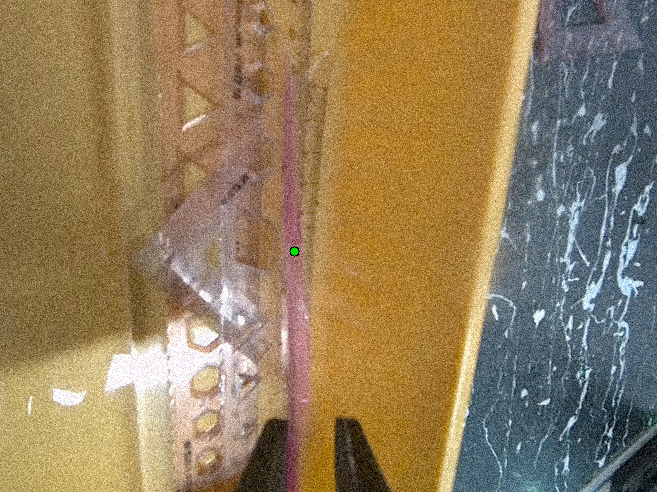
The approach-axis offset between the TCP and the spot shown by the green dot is 0.051 m.
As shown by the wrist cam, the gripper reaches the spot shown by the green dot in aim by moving up.
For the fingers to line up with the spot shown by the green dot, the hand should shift 0.007 m to the left.
